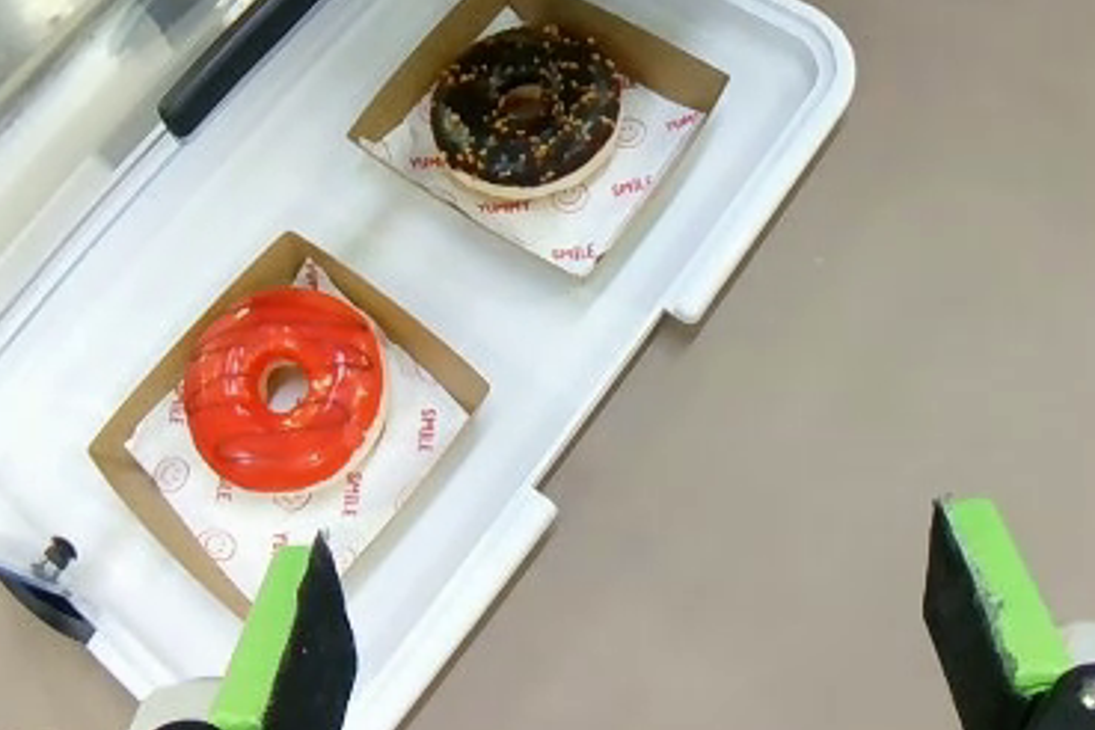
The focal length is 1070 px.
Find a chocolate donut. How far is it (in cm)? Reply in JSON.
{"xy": [523, 111], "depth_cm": 51.7}
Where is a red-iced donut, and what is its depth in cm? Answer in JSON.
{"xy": [271, 452], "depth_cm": 43.8}
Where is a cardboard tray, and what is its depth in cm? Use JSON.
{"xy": [277, 262], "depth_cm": 48.4}
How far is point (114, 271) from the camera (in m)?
0.517
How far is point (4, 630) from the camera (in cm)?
44.0
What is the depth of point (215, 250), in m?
0.519
